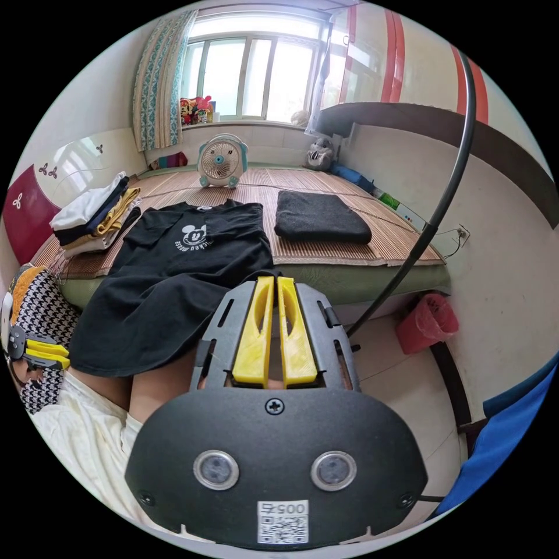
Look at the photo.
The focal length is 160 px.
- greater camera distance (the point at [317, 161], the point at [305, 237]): the point at [317, 161]
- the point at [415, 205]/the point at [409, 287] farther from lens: the point at [415, 205]
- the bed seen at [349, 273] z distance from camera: 511 mm
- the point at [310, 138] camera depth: 1528 mm
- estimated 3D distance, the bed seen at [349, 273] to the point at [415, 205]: 1144 mm
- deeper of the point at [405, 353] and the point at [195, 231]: the point at [405, 353]
